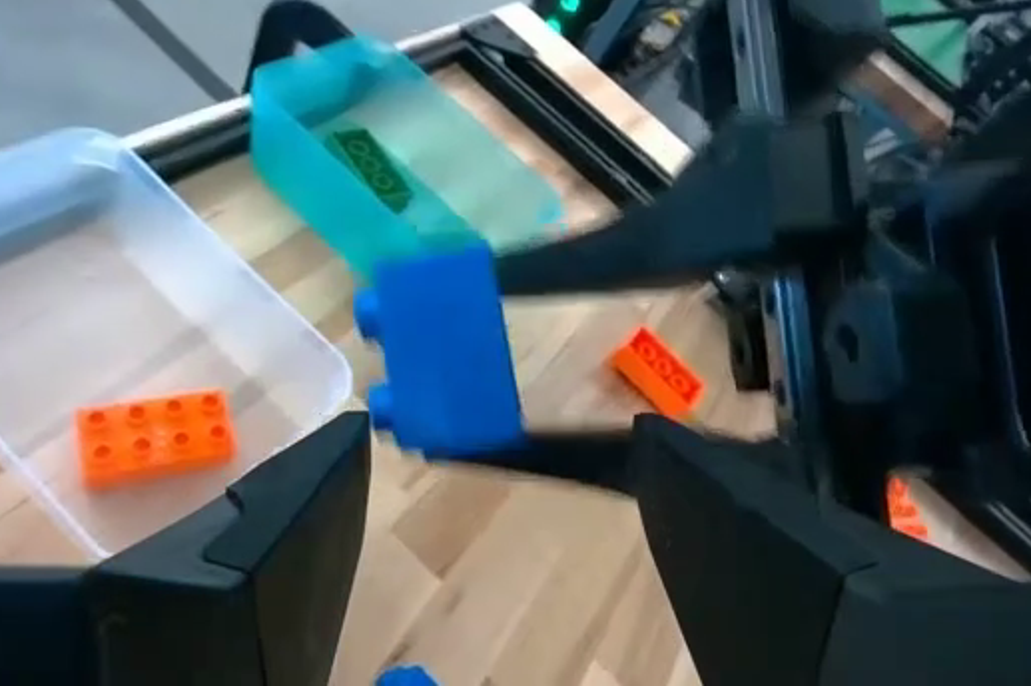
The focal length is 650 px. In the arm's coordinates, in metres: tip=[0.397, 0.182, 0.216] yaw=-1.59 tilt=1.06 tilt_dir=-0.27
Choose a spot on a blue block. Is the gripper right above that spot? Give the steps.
Blue block: pixel (429, 310)
Going straight down, the gripper lands at: (266, 676)
Gap right in the image ≈ -0.010 m (as if seen from straight overhead; perspective puts the point's pixel right of the landing spot)
Gap up in the image ≈ 0.038 m
Image right, in the arm's axes = (cos(yaw), sin(yaw)) = (cos(-1.59), sin(-1.59)) = (-0.019, -1.000)
Image up, in the arm's axes = (-sin(yaw), cos(yaw)) = (1.000, -0.019)
Move = gap right · image right + gap up · image up = -0.010 · (-0.019, -1.000) + 0.038 · (1.000, -0.019) = (0.038, 0.009) m
Target = tip + move = (0.397, 0.182) + (0.038, 0.009) = (0.435, 0.191) m
Distance to move = √(0.038² + 0.009²) = 0.039 m
Lined up (within 0.02 m)? 0.039 ≥ 0.02, so no
